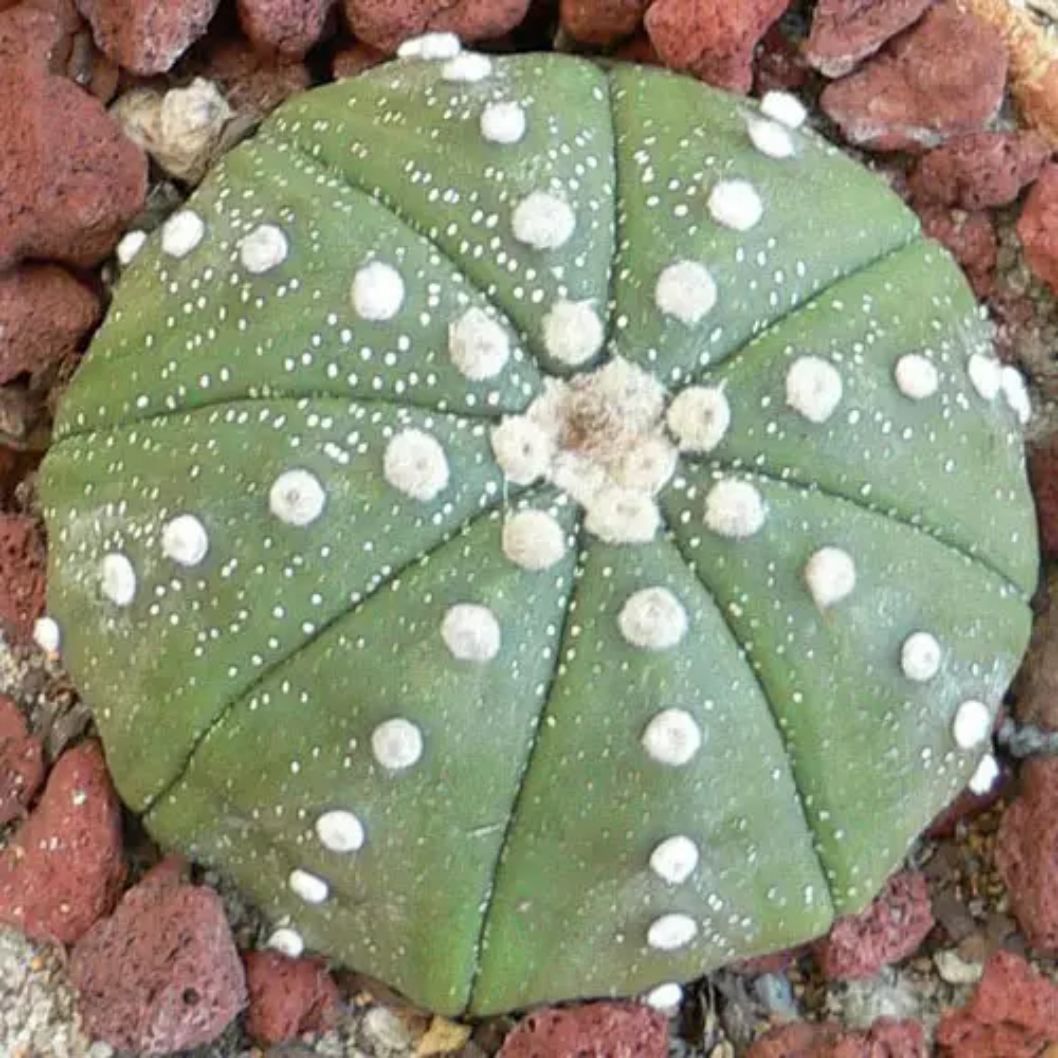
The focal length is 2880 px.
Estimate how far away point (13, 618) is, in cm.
24.9
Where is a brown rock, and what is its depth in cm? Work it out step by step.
Position in the image: (879, 929)
Edges: (824, 974), (927, 894)
Size in the image = sqrt((927 - 824)**2 + (974 - 894)**2) = 130 px
Real size ~ 1.1 cm
Distance = focal length * real size / size in the image = 2880 * 1.1 / 130 = 24.4 cm
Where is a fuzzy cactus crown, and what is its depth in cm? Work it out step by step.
Position in the image: (542, 527)
Edges: (60, 443), (1025, 612)
Size in the image = sqrt((1025 - 60)**2 + (612 - 443)**2) = 980 px
Real size ~ 7.5 cm
Distance = focal length * real size / size in the image = 2880 * 7.5 / 980 = 22.0 cm
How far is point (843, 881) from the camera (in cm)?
22.8
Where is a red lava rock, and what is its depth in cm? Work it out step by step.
Position in the image: (978, 170)
Edges: (910, 187), (1050, 151)
Size in the image = sqrt((1050 - 910)**2 + (187 - 151)**2) = 145 px
Real size ~ 1.3 cm
Distance = focal length * real size / size in the image = 2880 * 1.3 / 145 = 25.8 cm
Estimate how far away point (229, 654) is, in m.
0.219
